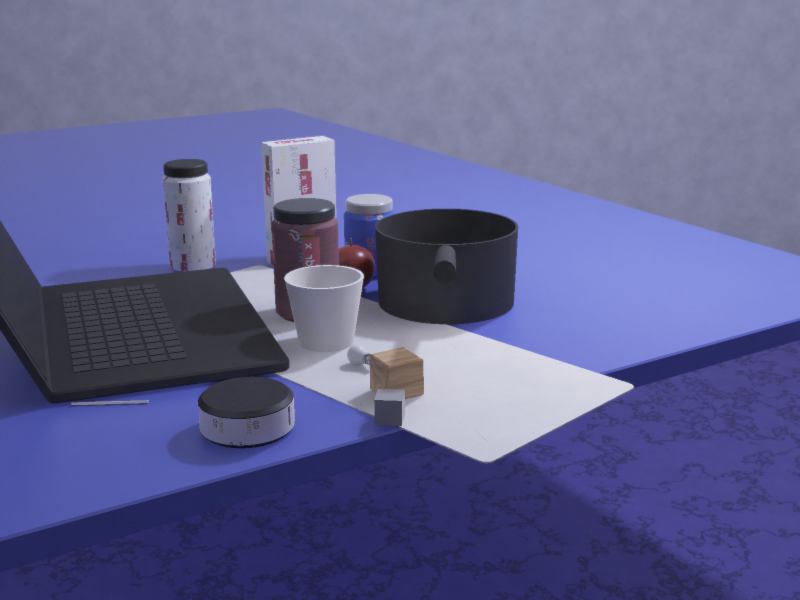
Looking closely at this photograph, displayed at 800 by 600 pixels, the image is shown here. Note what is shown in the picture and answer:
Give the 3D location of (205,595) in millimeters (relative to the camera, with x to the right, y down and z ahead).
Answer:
(-325, 494, 1762)

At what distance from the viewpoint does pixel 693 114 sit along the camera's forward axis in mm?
3445

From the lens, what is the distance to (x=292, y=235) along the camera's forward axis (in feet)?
3.86

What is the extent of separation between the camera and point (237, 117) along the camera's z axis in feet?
8.71

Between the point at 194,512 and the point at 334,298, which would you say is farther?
the point at 334,298

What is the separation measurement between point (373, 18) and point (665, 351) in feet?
7.95

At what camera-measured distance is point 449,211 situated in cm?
133.1

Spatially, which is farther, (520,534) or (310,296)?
(520,534)

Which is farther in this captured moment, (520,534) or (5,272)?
(520,534)

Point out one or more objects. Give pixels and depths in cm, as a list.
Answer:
- block (389, 407): 94.9 cm
- jar (189, 215): 137.0 cm

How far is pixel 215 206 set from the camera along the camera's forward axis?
69.33 inches

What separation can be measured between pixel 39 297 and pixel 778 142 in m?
2.84

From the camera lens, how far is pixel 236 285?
51.59 inches

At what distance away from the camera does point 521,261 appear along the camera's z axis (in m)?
1.45

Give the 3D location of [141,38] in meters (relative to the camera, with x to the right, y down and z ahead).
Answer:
(-0.817, -0.826, 3.333)

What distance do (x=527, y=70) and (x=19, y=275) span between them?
8.074ft

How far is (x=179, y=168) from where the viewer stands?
4.435ft

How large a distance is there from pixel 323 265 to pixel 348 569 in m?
0.83
